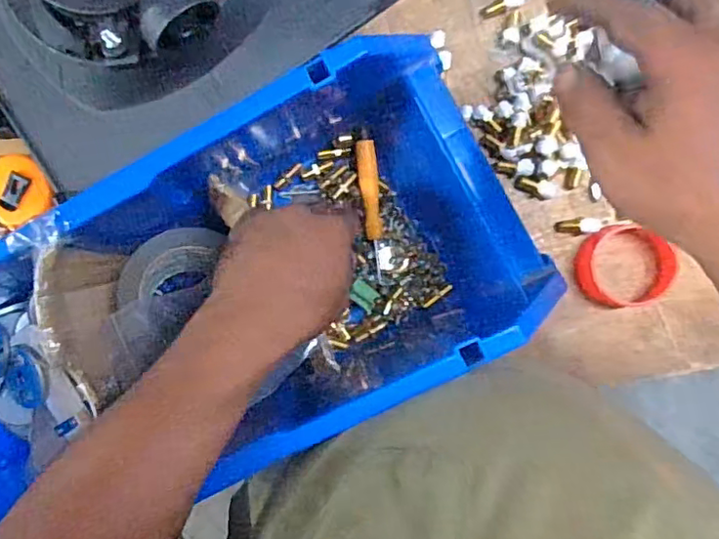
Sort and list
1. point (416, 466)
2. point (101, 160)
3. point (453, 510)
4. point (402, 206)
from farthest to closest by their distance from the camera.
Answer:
1. point (402, 206)
2. point (101, 160)
3. point (416, 466)
4. point (453, 510)

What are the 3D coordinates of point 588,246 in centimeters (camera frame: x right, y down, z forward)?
(18.0, -1.9, 51.4)

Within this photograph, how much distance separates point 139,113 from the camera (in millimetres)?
392

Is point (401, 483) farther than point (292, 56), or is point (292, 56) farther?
point (292, 56)

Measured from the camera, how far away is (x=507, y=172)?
0.513 metres

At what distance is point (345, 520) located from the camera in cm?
23.6

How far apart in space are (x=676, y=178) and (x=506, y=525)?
0.166 metres

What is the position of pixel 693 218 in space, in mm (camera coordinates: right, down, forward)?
(140, -22, 281)

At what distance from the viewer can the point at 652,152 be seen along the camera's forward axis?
0.927 feet

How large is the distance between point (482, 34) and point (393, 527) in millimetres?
419

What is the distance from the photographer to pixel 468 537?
8.85 inches

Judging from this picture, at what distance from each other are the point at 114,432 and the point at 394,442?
15.1 centimetres

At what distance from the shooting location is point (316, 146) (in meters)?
0.489

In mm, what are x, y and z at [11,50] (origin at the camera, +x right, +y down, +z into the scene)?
(-266, -169, 395)

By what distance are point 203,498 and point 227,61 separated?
0.296 m

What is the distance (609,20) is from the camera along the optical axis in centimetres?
29.4

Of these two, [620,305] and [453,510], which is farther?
[620,305]

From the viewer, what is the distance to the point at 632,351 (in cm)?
52.2

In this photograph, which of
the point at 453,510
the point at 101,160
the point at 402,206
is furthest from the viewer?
the point at 402,206

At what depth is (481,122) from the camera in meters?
0.507

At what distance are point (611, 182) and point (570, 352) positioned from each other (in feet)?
0.831

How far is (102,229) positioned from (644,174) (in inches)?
12.74

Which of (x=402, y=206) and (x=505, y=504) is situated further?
(x=402, y=206)
